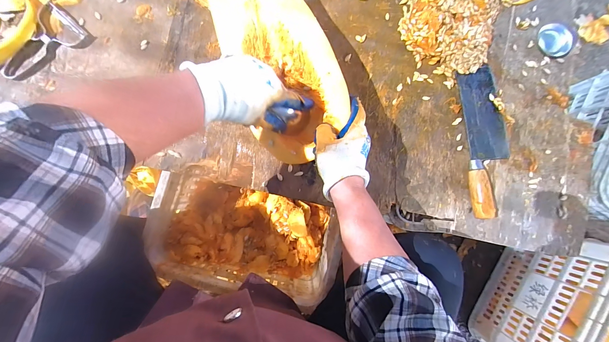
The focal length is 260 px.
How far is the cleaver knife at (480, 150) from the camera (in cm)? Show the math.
Edges: (478, 68), (495, 217)
Actual span across the view: about 26.3 cm
Span in the image = sqrt((495 - 478)^2 + (217 - 68)^2) = 150 px
Distance from the camera = focal length * actual span / span in the image = 260 * 26.3 / 150 = 45.6 cm
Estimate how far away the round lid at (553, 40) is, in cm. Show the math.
Edges: (537, 40), (575, 40)
Actual span across the view: about 7.1 cm
Span in the image = 575 - 537 = 38 px
Distance from the camera = focal length * actual span / span in the image = 260 * 7.1 / 38 = 48.6 cm
